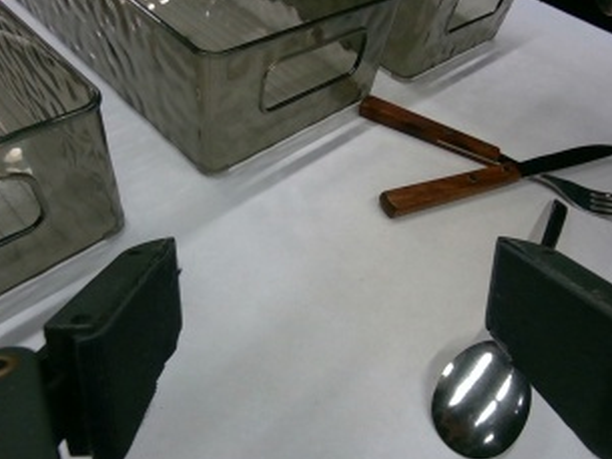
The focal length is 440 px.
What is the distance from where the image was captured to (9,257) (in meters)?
0.173

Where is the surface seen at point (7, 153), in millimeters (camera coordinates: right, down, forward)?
(-100, -26, 144)

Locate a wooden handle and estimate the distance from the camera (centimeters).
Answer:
[446, 187], 25.8 centimeters

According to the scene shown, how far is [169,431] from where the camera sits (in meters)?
0.163

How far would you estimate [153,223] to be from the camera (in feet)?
0.732

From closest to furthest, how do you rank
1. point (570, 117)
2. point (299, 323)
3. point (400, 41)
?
point (299, 323)
point (400, 41)
point (570, 117)

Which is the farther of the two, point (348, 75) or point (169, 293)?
point (348, 75)

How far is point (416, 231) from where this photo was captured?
247 mm

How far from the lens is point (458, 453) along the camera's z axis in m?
0.175

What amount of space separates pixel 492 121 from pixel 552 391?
288 mm

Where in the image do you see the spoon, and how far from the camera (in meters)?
[482, 399], 0.187 meters

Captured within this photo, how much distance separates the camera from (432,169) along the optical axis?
283mm

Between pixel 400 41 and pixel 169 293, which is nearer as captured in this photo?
pixel 169 293

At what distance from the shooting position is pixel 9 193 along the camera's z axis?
216 millimetres

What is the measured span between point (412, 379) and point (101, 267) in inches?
5.95

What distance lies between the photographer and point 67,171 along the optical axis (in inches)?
6.61

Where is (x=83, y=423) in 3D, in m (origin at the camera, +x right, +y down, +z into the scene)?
(-0.034, 0.030, 0.066)

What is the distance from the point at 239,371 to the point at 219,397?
1.3 centimetres

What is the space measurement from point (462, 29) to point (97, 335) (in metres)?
0.373

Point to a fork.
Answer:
[610,203]
